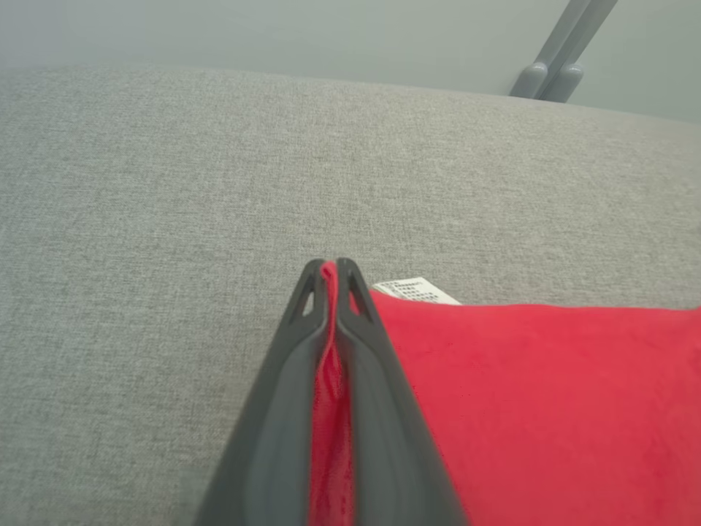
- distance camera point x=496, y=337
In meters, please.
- 0.156 meters
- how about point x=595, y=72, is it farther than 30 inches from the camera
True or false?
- false
